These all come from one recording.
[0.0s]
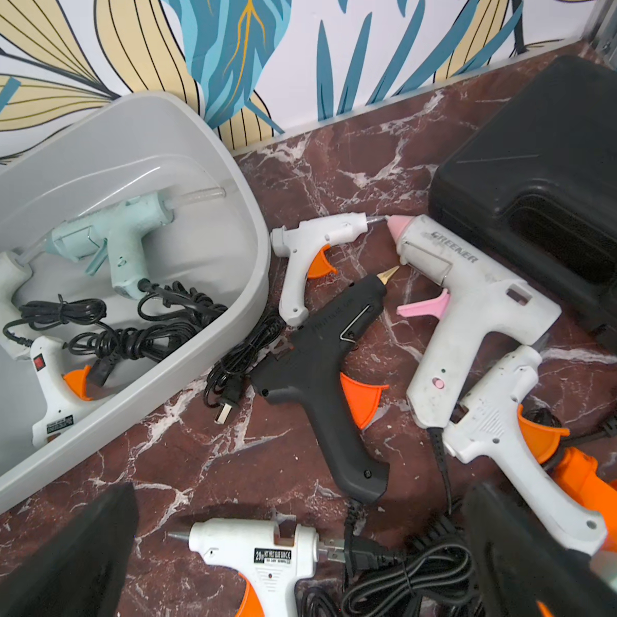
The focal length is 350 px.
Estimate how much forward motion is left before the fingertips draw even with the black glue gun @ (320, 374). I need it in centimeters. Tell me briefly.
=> 17.9 cm more.
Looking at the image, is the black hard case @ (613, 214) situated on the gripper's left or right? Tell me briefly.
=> Should be right.
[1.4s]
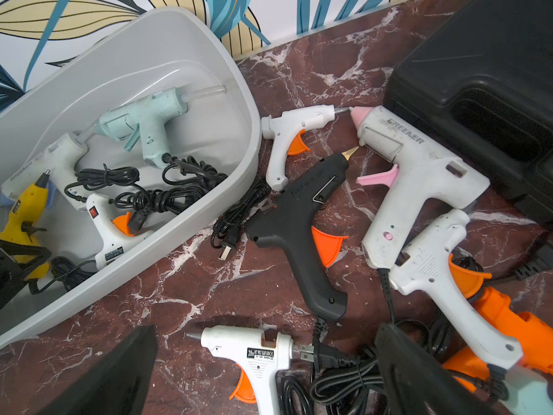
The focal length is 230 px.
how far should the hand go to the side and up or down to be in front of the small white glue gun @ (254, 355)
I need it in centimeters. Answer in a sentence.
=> Correction is 1.2 cm to the left and 16.1 cm down.
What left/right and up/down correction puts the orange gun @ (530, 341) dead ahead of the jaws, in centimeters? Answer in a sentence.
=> 23.2 cm to the right and 10.3 cm down should do it.
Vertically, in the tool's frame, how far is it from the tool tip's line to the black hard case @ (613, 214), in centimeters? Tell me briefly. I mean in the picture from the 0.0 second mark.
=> 2.7 cm up.
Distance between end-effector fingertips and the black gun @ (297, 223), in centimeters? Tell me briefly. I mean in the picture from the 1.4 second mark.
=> Around 18.1 cm, I'd say.
